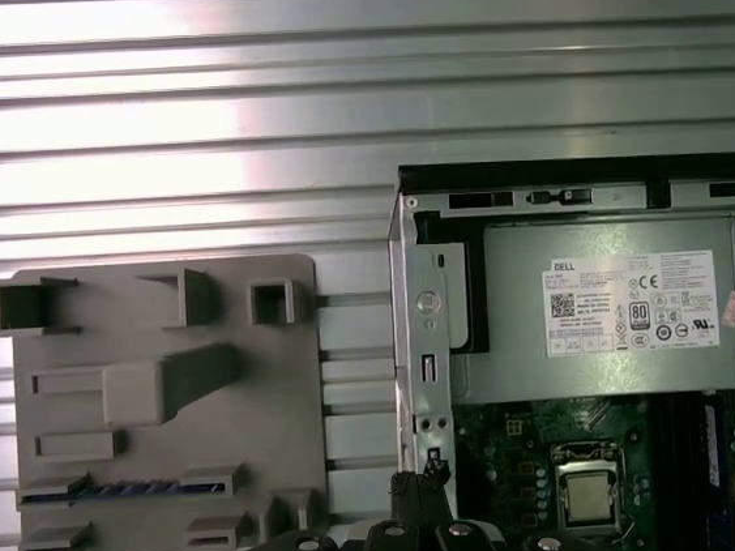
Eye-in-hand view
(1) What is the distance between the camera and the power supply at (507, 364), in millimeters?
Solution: about 220 millimeters
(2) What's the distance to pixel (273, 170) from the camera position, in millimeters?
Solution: about 387 millimeters
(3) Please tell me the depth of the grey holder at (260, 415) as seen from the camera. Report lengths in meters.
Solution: about 0.370 meters
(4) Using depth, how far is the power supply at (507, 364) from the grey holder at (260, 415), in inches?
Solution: about 8.4 inches
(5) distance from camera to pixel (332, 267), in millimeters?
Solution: about 382 millimeters
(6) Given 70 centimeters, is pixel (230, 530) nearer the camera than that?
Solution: yes
